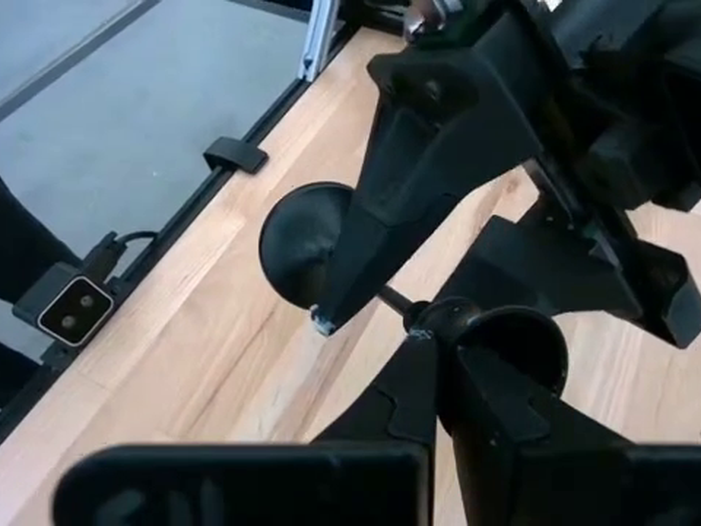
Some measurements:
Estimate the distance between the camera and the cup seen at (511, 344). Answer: Approximately 10.3 cm
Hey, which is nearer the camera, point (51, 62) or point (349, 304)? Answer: Point (349, 304)
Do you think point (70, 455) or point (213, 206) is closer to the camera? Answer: Point (70, 455)
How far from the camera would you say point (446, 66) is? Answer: Approximately 10.7 cm
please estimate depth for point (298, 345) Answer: Approximately 35.6 cm
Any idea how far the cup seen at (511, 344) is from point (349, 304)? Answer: Approximately 4.5 cm
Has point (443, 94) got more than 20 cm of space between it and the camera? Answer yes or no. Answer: No
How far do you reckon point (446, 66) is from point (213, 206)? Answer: Approximately 36.1 cm
